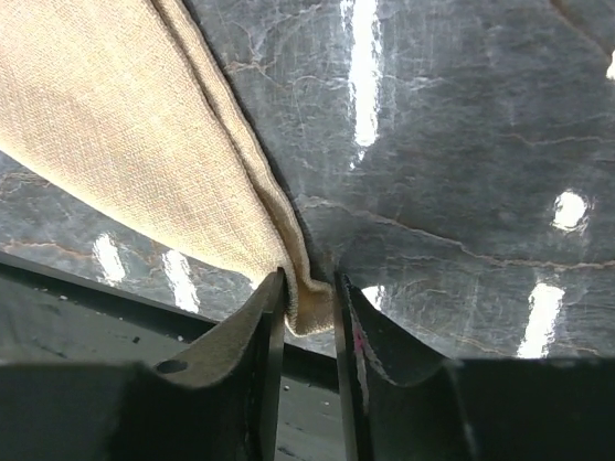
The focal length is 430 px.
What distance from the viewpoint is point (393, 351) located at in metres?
0.081

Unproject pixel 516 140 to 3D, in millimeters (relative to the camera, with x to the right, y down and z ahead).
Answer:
(49, -21, 100)

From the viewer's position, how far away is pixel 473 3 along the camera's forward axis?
89 mm

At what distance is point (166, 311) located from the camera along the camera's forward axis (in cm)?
22.8

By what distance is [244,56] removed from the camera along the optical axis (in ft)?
0.394

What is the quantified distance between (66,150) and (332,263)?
0.359 ft

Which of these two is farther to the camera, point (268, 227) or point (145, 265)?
point (145, 265)

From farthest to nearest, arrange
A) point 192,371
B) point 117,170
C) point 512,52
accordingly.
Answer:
point 117,170 → point 512,52 → point 192,371

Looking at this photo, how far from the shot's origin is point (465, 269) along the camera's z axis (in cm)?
12.6

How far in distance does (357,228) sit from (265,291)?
0.035 metres

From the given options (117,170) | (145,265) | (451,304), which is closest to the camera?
(451,304)

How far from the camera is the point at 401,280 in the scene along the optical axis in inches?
5.49

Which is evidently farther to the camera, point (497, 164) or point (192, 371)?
point (497, 164)

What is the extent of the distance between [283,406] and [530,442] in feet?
0.650

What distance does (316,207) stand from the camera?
138 millimetres

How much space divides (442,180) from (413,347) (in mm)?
50

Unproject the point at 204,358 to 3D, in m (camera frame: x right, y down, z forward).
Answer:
(-0.018, 0.023, 0.078)

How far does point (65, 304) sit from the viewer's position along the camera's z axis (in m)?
0.266

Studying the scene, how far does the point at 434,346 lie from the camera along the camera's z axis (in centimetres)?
14.9

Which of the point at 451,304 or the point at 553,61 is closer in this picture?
the point at 553,61

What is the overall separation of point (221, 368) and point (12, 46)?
0.155m

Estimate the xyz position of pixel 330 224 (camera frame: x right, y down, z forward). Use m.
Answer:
(0.008, -0.002, 0.140)

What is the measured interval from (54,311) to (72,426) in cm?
28.7
